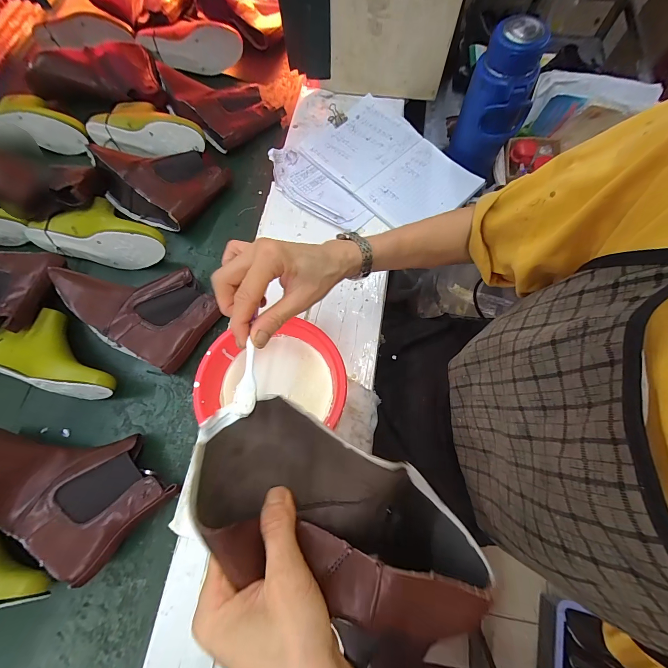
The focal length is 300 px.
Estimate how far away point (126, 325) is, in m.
0.466
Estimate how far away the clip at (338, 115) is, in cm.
61.3
